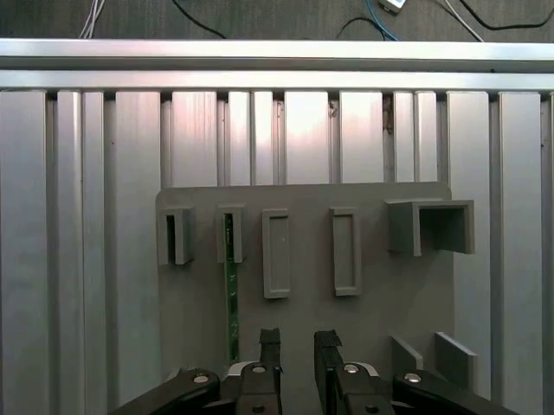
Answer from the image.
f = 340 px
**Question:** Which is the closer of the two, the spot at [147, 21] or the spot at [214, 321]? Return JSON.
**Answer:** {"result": "spot at [214, 321]"}

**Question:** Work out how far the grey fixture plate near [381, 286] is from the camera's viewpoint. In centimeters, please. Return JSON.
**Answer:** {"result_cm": 24}

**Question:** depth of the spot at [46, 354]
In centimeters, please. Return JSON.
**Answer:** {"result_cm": 24}

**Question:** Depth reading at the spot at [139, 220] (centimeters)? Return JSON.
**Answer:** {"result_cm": 24}

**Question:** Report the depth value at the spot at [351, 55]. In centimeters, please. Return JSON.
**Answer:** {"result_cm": 24}

